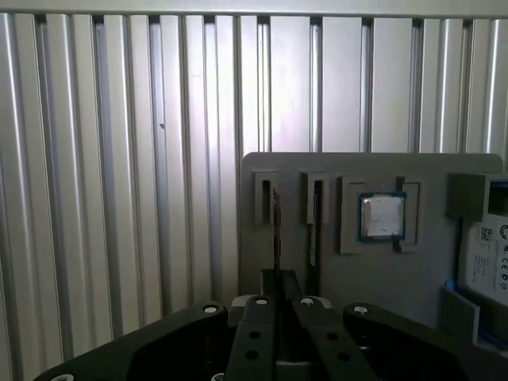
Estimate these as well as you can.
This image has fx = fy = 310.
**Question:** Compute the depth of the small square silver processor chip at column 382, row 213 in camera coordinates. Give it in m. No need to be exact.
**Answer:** 0.23 m

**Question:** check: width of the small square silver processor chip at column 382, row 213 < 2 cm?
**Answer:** no

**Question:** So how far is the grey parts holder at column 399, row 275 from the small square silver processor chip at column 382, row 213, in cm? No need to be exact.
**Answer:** 6 cm

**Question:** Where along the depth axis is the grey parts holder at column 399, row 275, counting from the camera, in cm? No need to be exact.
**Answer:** 24 cm

